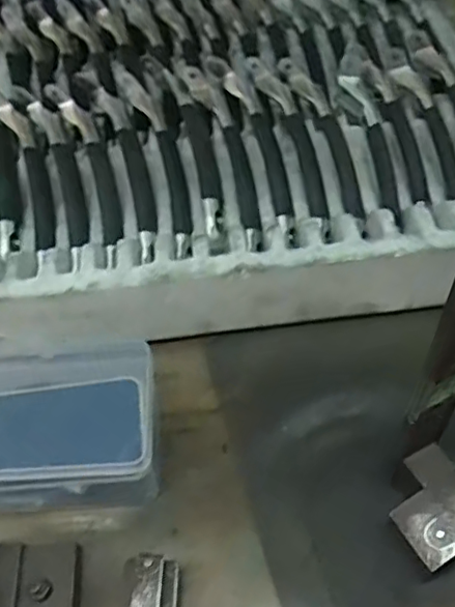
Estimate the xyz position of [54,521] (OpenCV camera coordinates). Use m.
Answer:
(-0.141, 0.178, 0.504)

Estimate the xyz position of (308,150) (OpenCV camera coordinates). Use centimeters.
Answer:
(8.2, -15.3, 66.0)

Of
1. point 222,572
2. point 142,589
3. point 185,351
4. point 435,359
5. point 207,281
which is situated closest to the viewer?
point 435,359

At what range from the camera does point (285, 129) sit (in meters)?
0.67

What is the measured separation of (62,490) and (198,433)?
0.406 ft

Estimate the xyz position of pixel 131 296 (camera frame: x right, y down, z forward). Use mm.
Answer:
(-84, -5, 563)

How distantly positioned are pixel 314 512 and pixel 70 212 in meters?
0.37

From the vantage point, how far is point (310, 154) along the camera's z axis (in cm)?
65.9

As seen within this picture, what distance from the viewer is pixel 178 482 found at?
1.756 ft

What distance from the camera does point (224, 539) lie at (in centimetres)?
49.7

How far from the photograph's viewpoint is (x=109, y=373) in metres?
0.52

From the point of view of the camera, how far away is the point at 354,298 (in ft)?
1.98

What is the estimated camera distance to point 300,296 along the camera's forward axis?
0.59 metres

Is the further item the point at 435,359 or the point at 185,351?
the point at 185,351

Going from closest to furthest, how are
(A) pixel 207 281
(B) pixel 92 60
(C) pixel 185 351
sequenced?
(A) pixel 207 281, (C) pixel 185 351, (B) pixel 92 60

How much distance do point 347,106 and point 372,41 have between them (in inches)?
5.25

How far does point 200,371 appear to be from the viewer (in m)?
0.61

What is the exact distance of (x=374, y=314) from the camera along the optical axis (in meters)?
0.63

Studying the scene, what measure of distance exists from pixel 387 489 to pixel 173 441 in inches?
7.38

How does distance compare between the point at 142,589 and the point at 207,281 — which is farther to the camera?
the point at 207,281

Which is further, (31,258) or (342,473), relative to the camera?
(31,258)

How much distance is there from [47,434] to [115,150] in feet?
0.94

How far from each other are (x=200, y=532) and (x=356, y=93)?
46.2 centimetres
